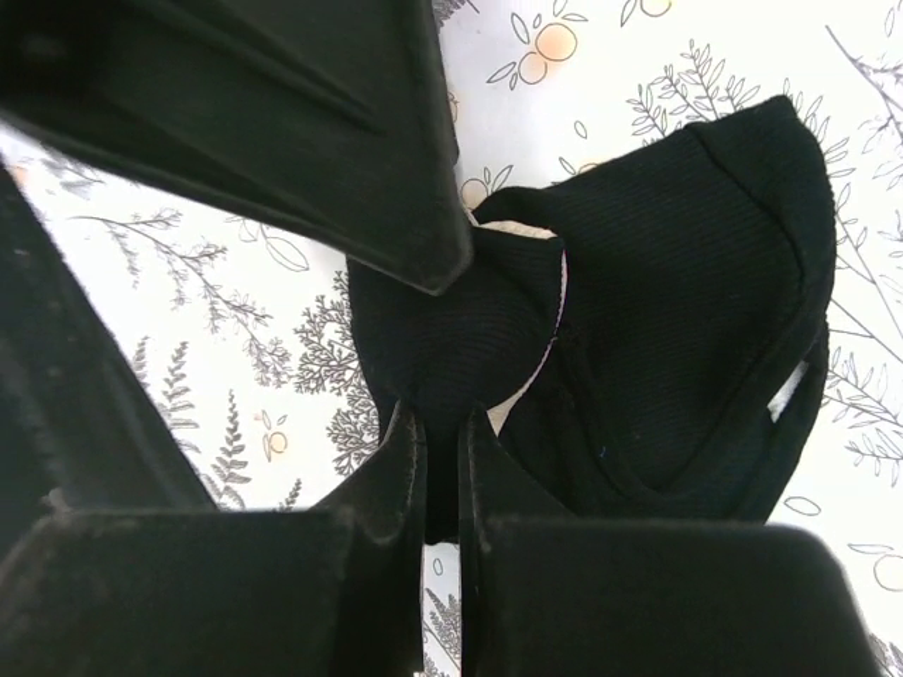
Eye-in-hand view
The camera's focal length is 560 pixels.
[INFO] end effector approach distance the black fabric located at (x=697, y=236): 32 mm
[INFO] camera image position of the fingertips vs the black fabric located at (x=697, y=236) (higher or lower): lower
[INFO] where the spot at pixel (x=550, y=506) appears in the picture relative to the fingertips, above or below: below
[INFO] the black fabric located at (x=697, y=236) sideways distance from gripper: right by 65 mm
